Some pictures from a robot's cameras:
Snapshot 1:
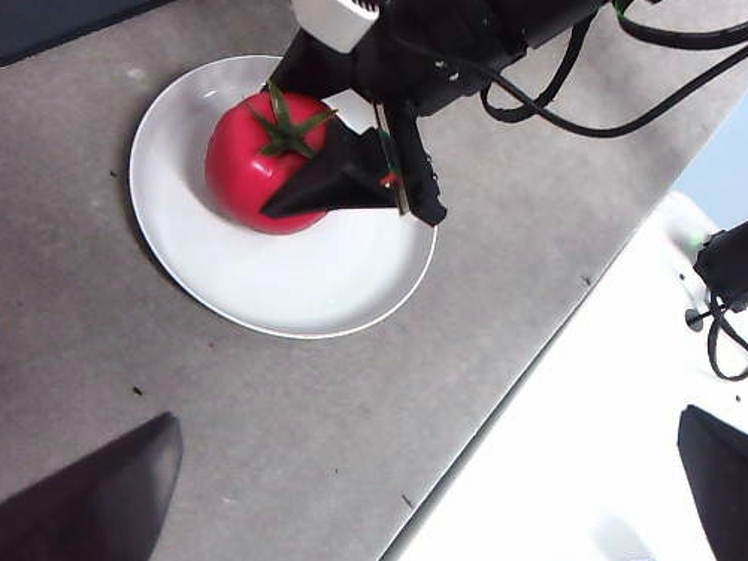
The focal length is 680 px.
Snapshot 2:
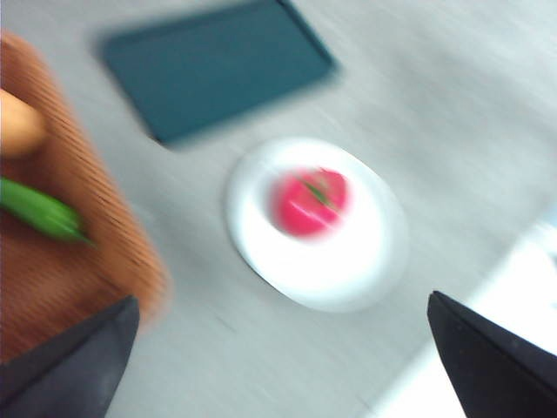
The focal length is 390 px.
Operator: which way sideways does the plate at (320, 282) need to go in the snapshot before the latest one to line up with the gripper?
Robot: Right
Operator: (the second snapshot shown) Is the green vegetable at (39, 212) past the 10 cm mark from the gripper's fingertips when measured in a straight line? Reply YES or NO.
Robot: YES
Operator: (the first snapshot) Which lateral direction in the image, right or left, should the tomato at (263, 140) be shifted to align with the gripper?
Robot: Right
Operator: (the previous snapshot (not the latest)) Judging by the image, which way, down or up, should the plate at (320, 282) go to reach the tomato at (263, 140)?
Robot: Up
